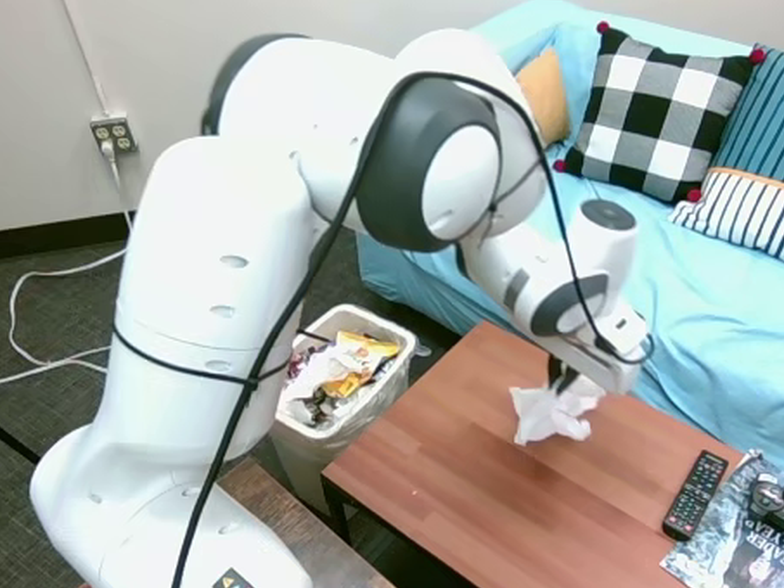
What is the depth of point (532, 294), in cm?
75.9
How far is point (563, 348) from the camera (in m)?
0.946
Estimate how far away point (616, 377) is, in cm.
89.3
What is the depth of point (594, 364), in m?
0.915
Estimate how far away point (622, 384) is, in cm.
89.2
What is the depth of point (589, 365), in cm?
92.5
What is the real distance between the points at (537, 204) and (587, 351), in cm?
38.0
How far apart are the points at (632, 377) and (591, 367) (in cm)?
5.7
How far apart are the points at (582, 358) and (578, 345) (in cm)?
2.1
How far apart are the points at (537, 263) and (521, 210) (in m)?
0.202
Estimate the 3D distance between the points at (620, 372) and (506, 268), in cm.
22.3
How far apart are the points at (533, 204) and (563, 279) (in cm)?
19.1
